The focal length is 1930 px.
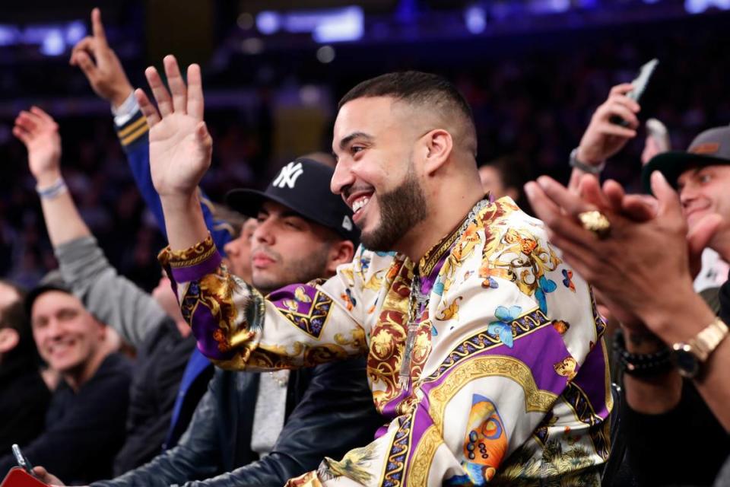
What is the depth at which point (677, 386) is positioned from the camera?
3.30 metres

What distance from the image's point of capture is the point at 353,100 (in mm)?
4453

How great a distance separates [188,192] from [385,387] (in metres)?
0.62

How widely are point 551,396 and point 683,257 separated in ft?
3.43

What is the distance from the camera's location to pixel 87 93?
25.6 metres

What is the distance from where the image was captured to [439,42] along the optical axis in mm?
23922

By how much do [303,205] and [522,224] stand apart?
1573 millimetres

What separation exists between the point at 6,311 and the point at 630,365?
17.3 ft

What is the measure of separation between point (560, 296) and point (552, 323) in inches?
4.2

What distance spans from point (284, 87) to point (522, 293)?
828 inches

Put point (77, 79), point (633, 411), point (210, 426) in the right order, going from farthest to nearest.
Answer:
point (77, 79) → point (210, 426) → point (633, 411)

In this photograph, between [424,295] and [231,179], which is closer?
[424,295]

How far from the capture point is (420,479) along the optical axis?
341cm

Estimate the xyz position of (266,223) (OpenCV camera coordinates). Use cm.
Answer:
(-29, -6, 561)

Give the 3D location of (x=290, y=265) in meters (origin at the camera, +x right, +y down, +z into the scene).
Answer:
(-0.21, 0.06, 5.53)

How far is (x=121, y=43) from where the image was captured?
2453 centimetres

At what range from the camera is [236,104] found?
24.9 metres

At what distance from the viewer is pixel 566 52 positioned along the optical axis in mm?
22891

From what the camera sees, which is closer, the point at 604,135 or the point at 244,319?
the point at 244,319

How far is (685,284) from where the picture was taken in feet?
8.59

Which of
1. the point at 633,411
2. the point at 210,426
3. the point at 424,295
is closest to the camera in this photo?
the point at 633,411

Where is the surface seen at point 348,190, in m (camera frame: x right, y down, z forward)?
(-0.04, -0.12, 4.35)

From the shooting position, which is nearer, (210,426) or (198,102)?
(198,102)
